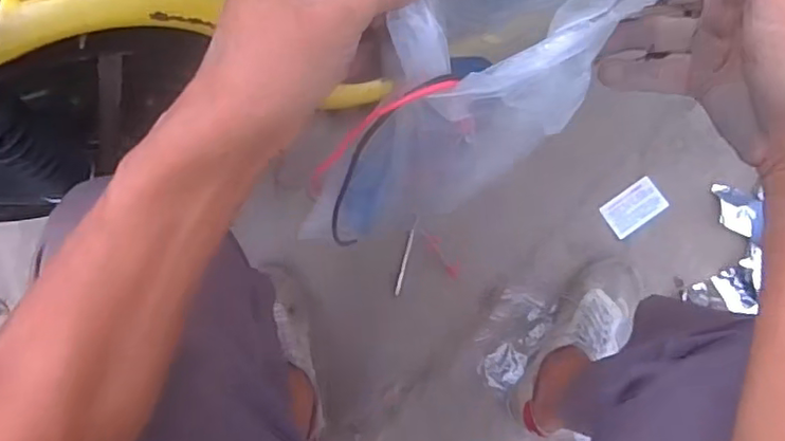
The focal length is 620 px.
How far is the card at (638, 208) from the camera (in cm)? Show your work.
Opposite edges: (608, 227), (659, 190)
True span ≈ 9.4 cm
Apparent span = √((659 - 608)² + (227 - 190)²) = 63 px
Distance = focal length · true span / apparent span = 620 · 9.4 / 63 = 92.5 cm
